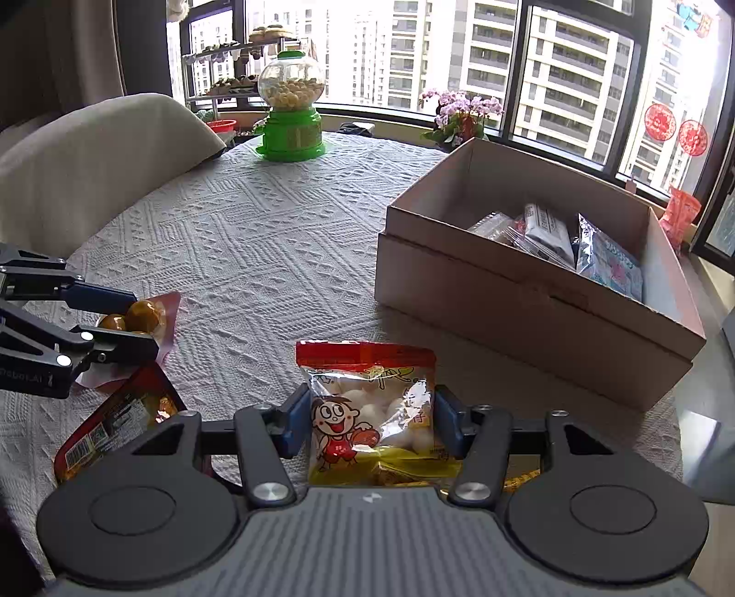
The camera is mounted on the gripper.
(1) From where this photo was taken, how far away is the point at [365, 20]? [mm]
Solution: 1617
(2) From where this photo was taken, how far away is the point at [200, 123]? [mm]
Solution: 351
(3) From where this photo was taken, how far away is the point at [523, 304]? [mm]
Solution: 166
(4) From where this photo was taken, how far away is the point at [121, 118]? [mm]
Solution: 259
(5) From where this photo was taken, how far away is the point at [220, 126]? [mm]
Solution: 2074
